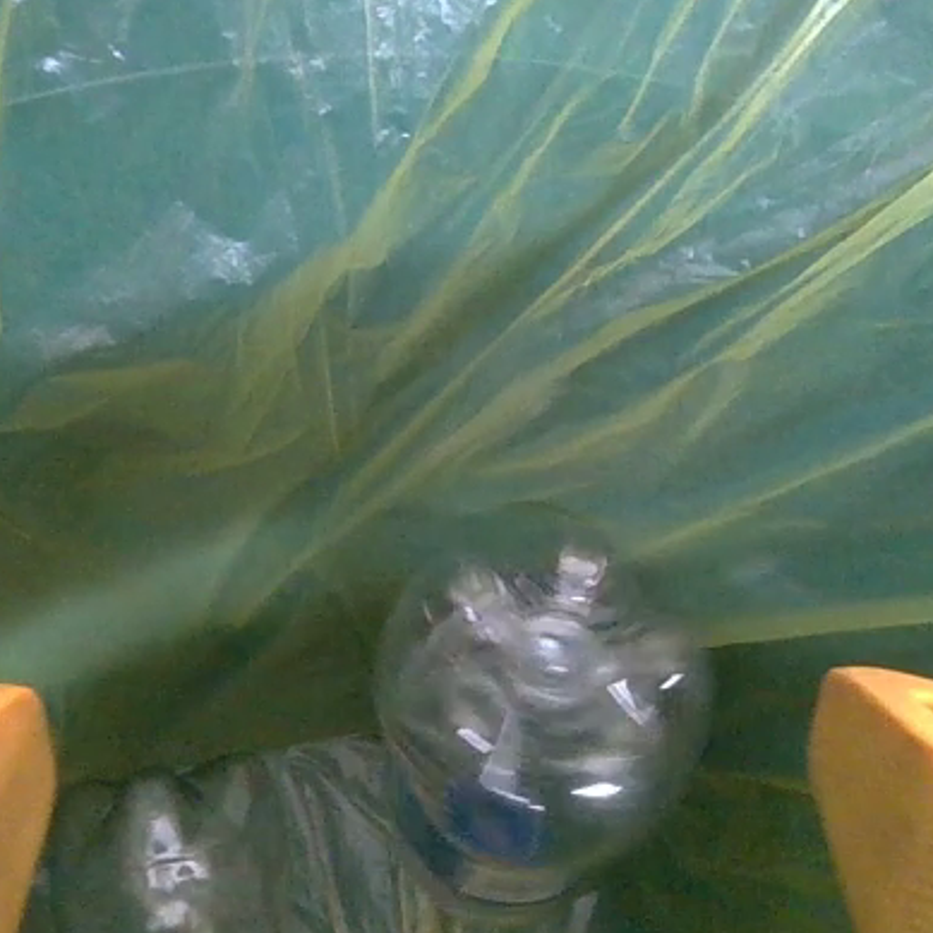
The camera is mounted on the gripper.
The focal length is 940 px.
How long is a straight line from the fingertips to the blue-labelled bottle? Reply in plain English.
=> Straight-line range from the fingertips to the blue-labelled bottle: 2.9 cm.
